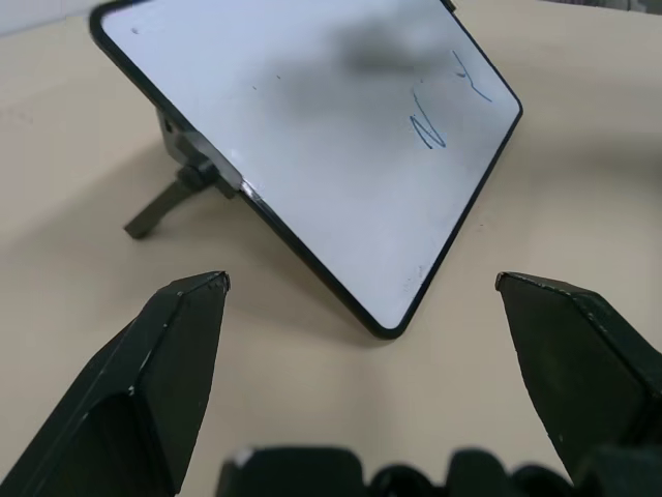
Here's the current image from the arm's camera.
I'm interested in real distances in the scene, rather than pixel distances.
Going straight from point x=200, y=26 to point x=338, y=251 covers 127 mm.
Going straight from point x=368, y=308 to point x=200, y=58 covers 142 mm.
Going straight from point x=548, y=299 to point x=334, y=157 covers 155 mm.
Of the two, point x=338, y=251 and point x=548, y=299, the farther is point x=338, y=251.
